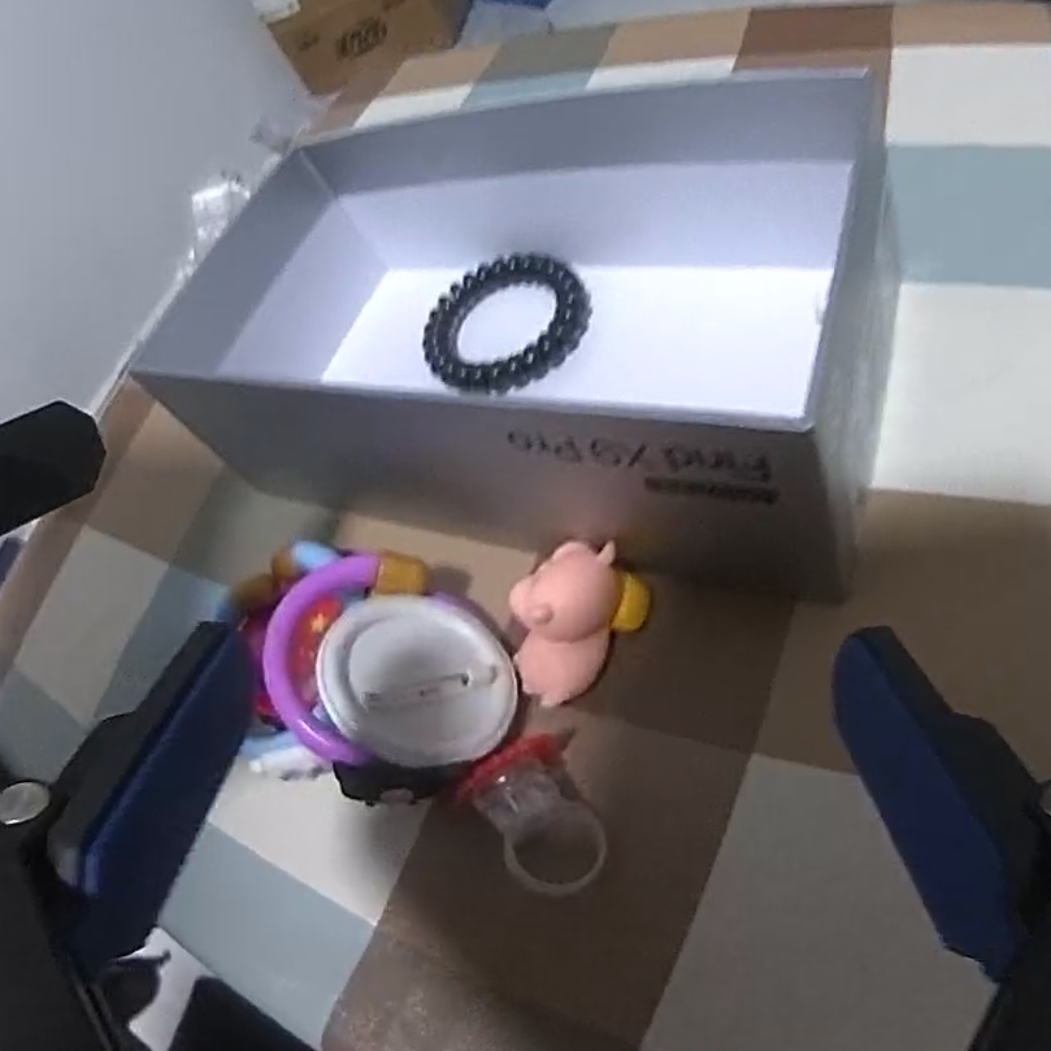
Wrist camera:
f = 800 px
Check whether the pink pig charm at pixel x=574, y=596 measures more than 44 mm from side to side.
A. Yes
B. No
B
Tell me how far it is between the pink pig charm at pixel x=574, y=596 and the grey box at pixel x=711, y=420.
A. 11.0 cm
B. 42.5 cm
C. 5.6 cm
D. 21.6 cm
C
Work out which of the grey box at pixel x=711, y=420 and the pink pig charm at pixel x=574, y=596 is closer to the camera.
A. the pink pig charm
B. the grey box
B
